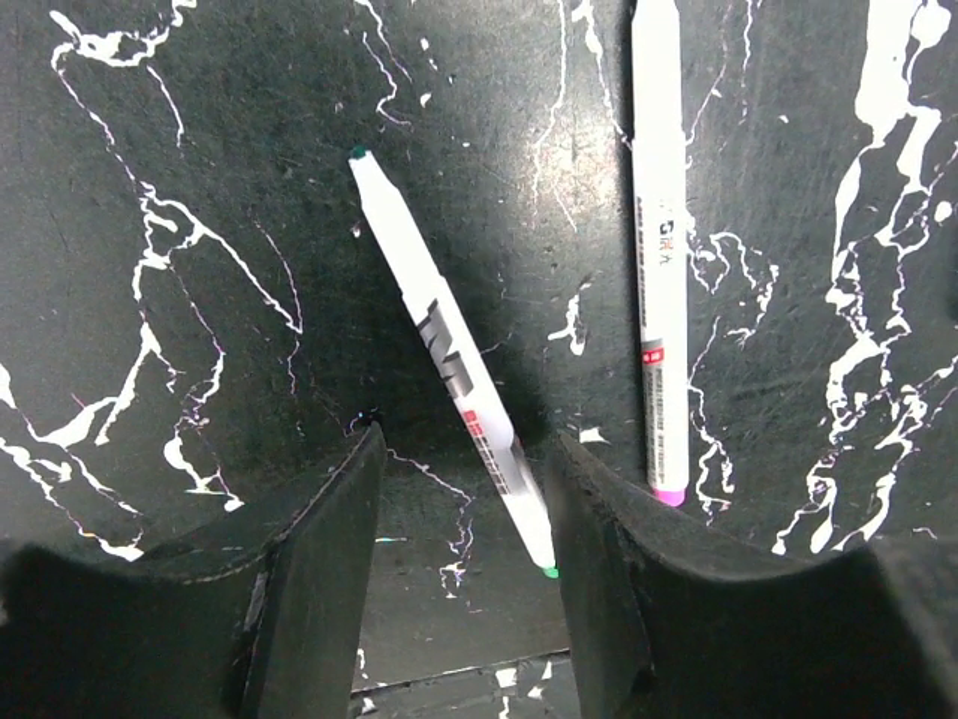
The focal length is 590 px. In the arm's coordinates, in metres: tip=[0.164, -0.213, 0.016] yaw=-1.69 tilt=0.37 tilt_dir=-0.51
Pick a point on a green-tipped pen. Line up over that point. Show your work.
Green-tipped pen: pixel (449, 360)
Going straight down, the gripper lands at: (460, 432)
Offset right in the picture ≈ -0.003 m
Offset up in the picture ≈ 0.028 m
Picture right, in the arm's axes = (cos(yaw), sin(yaw)) = (cos(-1.69), sin(-1.69)) = (-0.119, -0.993)
Picture up, in the arm's axes = (-sin(yaw), cos(yaw)) = (0.993, -0.119)
Move = offset right × picture right + offset up × picture up = -0.003 × (-0.119, -0.993) + 0.028 × (0.993, -0.119) = (0.028, 0.000) m
Goal = tip + move = (0.164, -0.213) + (0.028, 0.000) = (0.192, -0.213) m
Length of the move = √(0.028² + 0.000²) = 0.028 m
Lined up already (within 0.02 m)? 0.028 ≥ 0.02, so no
